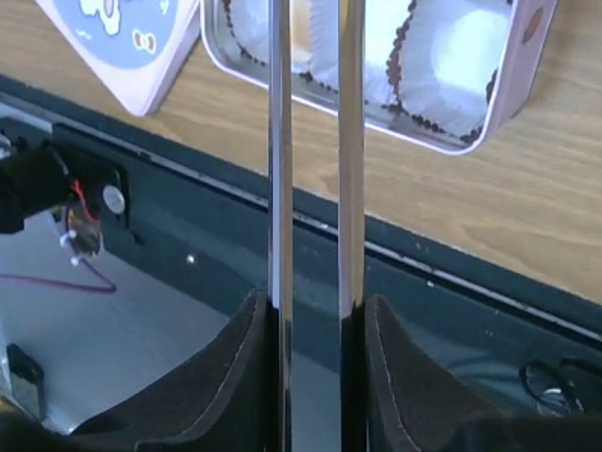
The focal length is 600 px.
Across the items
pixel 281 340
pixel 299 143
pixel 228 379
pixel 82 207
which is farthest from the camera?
pixel 82 207

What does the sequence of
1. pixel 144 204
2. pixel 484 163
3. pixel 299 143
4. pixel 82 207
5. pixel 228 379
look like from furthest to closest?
1. pixel 82 207
2. pixel 144 204
3. pixel 299 143
4. pixel 484 163
5. pixel 228 379

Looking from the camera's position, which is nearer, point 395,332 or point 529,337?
point 395,332

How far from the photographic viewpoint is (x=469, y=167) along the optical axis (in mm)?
349

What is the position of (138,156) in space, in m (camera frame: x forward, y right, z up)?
(0.551, -0.146, 0.062)

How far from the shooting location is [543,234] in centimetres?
33.6

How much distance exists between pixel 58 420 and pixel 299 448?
553 mm

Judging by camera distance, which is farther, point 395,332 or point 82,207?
point 82,207

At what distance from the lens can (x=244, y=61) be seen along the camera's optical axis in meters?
0.366

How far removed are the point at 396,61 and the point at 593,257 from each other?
155 millimetres

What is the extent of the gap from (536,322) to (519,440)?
0.365 m

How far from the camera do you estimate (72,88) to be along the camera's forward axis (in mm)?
565

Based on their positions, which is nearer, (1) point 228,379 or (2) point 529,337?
(1) point 228,379

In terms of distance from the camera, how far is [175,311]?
0.614 meters

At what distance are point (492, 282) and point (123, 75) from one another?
1.086 ft

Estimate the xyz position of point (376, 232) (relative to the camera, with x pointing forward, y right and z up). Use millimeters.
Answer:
(416, 54, -5)

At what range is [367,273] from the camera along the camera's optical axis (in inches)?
17.13

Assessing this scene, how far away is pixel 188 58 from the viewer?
45.5cm

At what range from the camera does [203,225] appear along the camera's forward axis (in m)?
0.527

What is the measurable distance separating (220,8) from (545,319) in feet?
0.898

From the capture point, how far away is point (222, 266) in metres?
0.535

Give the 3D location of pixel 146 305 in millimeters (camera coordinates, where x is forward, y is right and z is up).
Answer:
(644, -163, -85)

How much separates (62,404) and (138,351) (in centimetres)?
31.3
